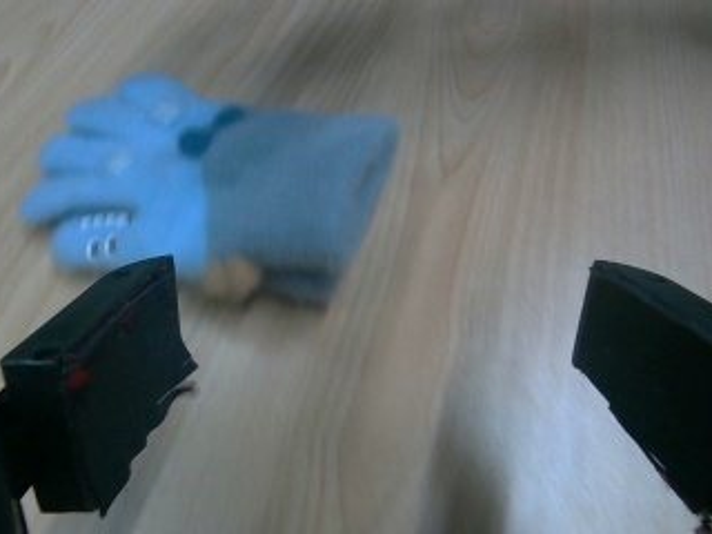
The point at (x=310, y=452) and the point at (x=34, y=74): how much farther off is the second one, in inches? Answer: about 4 in
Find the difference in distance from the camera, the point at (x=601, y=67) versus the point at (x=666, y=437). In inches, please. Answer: about 6 in
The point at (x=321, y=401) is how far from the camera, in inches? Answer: about 5 in
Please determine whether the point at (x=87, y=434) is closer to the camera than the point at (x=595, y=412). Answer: yep
